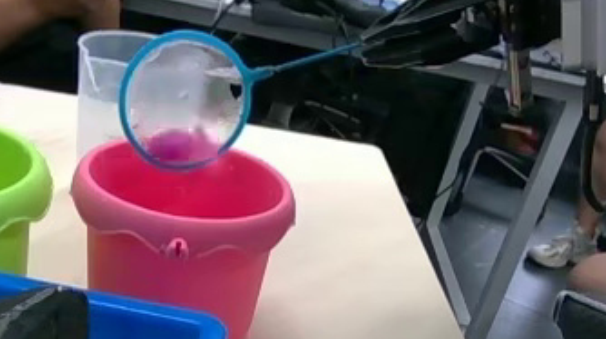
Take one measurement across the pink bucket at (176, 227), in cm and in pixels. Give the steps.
Actual span ≈ 10.0 cm
Edge pixels: (72, 184), (265, 264)
Span in the image = √((265 - 72)² + (264 - 184)²) = 209 px
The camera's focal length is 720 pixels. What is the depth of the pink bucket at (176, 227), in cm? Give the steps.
Distance = focal length × actual span / span in the image = 720 × 10.0 / 209 = 34.4 cm
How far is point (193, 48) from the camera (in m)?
0.357
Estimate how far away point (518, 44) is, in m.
0.404
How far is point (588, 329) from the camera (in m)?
0.095
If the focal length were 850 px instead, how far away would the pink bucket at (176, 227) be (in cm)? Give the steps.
Distance = focal length × actual span / span in the image = 850 × 10.0 / 209 = 40.7 cm
